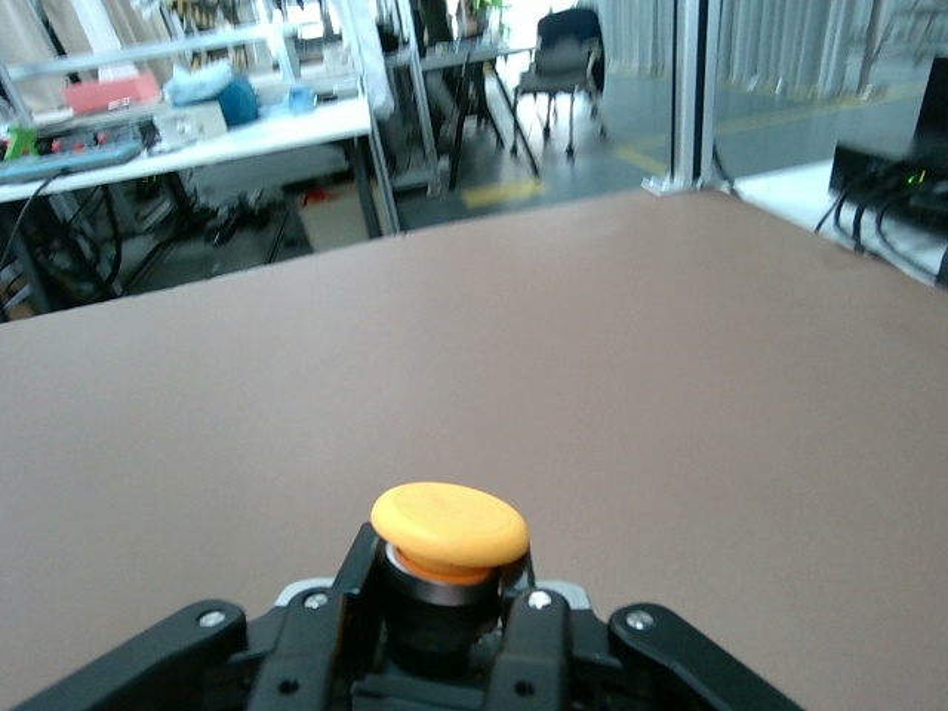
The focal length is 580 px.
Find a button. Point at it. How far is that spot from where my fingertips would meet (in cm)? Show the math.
Where the fingertips would meet: pixel (442, 578), depth ≈ 16.4 cm
Button: pixel (452, 532), depth ≈ 12.2 cm
Ahead = object depth - fingertip depth = 12.2 - 16.4 = -4.2 cm
Right of the fingertips ≈ 0.5 cm
Down from the fingertips ≈ -2.6 cm
Straight-line distance = √(ahead² + right² + down²) = √((-4.2)² + 0.5² + (-2.6)²) = 5.0 cm
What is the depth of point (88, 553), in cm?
30.1
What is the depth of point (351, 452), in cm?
34.0
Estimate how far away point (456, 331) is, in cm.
44.4
